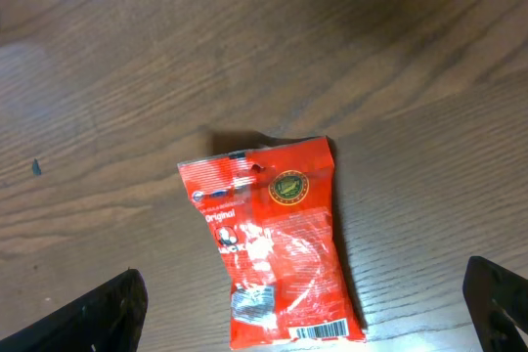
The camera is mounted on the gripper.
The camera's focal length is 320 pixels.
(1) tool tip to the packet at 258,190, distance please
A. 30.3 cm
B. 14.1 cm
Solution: B.
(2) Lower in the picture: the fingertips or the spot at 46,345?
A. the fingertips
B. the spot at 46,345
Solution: B.
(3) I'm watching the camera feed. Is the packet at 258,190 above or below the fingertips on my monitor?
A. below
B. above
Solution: B.
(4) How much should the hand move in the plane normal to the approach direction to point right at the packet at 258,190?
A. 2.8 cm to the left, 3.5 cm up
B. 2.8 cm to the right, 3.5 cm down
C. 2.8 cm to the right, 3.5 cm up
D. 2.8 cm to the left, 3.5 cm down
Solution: D.
